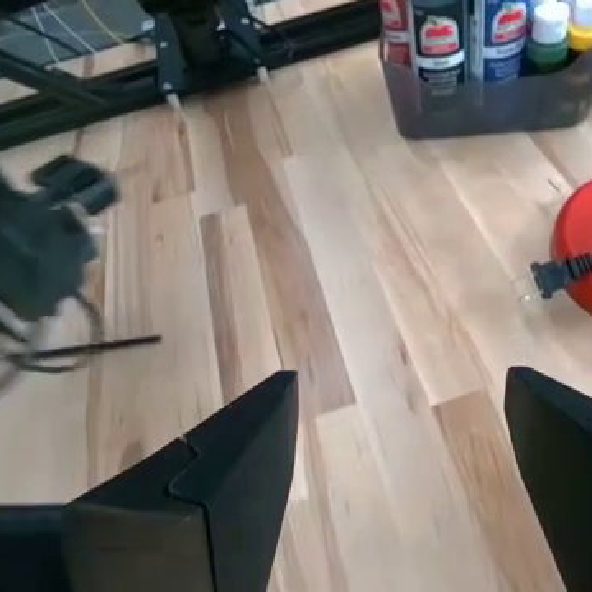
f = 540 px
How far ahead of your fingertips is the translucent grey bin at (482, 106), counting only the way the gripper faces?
~0.407 metres

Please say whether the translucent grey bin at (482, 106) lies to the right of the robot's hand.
yep

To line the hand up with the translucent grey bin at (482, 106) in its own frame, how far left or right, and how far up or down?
right 0.097 metres, up 0.047 metres

